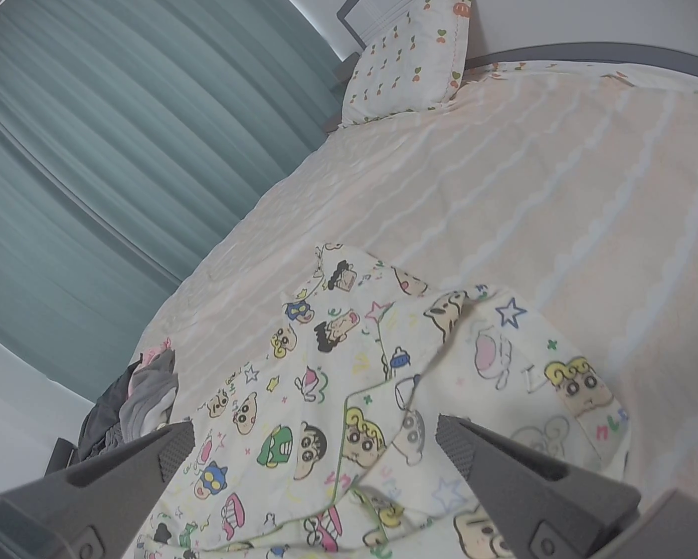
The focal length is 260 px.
Input: please estimate depth for the surface at (x=493, y=337)
1) 26.1 inches
2) 14.2 inches
3) 7.7 inches
4) 48.2 inches
Output: 3)
Input: Note to self: check how much farther the surface at (x=389, y=144) is from the camera than the surface at (x=399, y=454).
1) 10.4 inches
2) 16.5 inches
Output: 2)
Input: How much distance separates the camera from the surface at (x=499, y=224)?
1) 1.6 inches
2) 5.5 inches
3) 2.9 inches
4) 10.3 inches
Output: 4)
Input: Tell me the distance from the viewpoint to the surface at (x=360, y=431).
1) 3.7 inches
2) 5.3 inches
3) 7.6 inches
4) 2.6 inches
Output: 3)
Input: Need the closer of the surface at (x=90, y=316) and the surface at (x=500, y=224) to the camera.
1) the surface at (x=90, y=316)
2) the surface at (x=500, y=224)
Output: 2)
